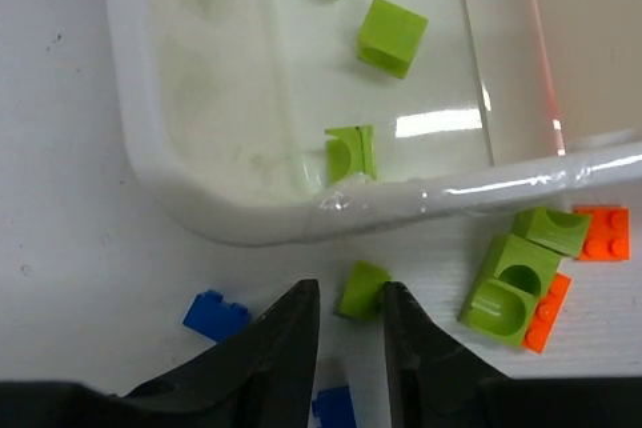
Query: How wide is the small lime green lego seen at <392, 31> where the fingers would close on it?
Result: Roughly 1.6 cm
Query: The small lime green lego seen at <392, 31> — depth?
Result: Roughly 14.0 cm
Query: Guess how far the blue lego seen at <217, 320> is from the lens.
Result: Roughly 14.5 cm
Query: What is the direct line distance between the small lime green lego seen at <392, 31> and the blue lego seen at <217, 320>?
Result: Roughly 9.2 cm
